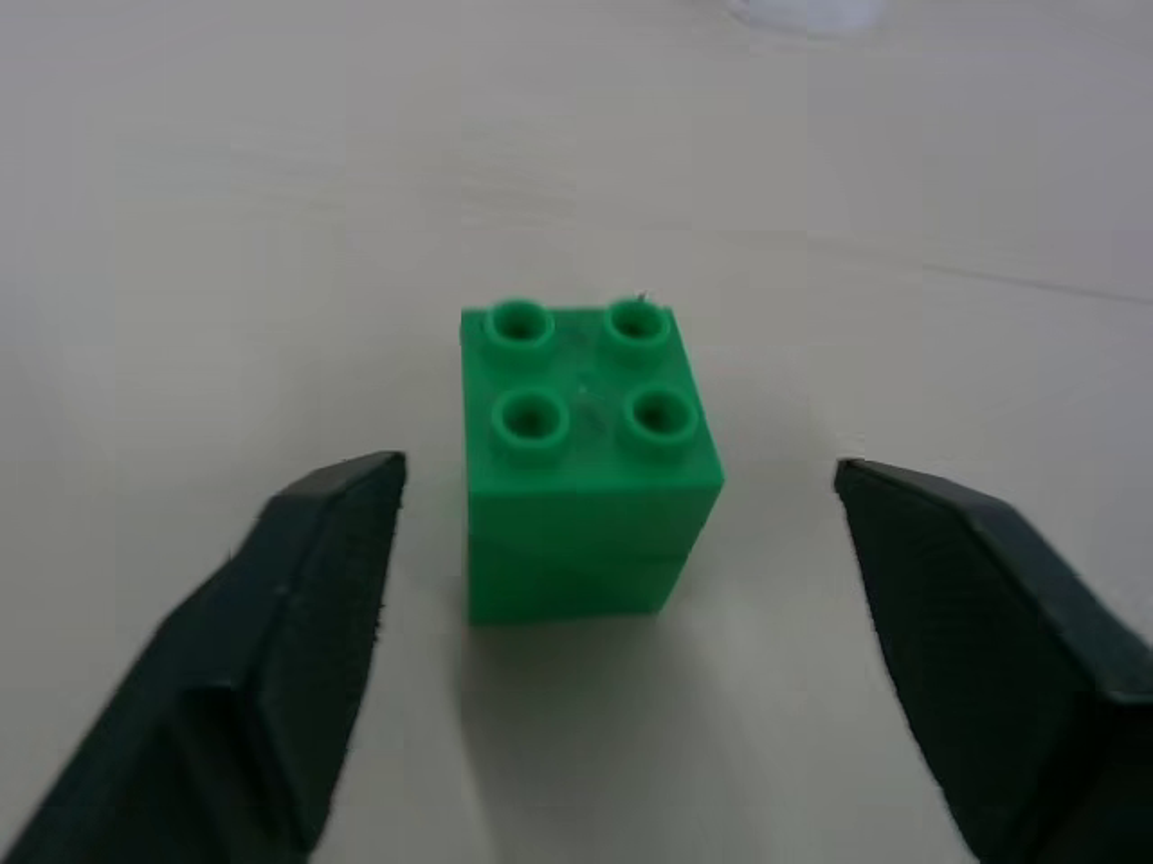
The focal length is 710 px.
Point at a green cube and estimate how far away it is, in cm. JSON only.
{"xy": [582, 450], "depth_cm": 9.3}
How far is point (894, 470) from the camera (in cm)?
9.6
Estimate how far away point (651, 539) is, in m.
0.101
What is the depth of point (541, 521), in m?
0.094
